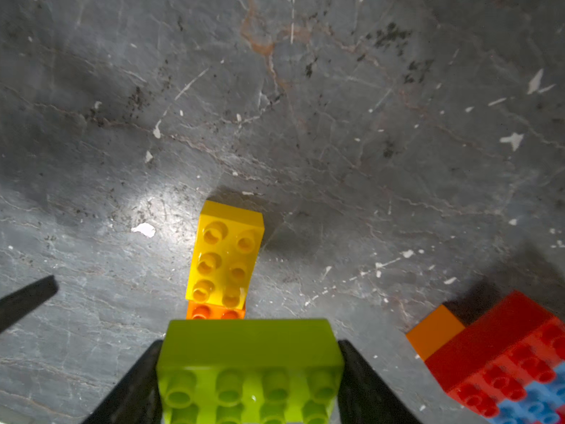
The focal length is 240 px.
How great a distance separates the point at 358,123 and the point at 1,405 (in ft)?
1.022

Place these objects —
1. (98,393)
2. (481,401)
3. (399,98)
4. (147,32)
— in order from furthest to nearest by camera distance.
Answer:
(98,393), (481,401), (399,98), (147,32)

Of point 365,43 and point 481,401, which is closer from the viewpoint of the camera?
point 365,43

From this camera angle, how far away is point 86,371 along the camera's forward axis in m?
0.158

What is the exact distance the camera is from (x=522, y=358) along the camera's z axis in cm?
13.8

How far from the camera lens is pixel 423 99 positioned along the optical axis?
4.89 inches

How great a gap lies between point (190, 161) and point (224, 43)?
0.051 metres

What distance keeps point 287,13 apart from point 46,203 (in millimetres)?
148

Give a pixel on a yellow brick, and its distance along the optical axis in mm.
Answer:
(225, 255), 118 mm

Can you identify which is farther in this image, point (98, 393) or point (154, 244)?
point (98, 393)

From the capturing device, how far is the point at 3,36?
0.292ft

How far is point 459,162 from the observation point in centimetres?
13.9

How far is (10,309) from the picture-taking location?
0.205ft

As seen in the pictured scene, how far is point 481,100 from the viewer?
0.128 meters

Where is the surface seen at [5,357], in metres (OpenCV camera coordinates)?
(-0.193, 0.094, 0.145)

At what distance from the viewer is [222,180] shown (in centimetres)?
12.4

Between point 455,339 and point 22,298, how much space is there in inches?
8.24

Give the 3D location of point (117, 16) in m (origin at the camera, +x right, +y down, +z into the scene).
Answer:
(-0.069, -0.076, 0.093)
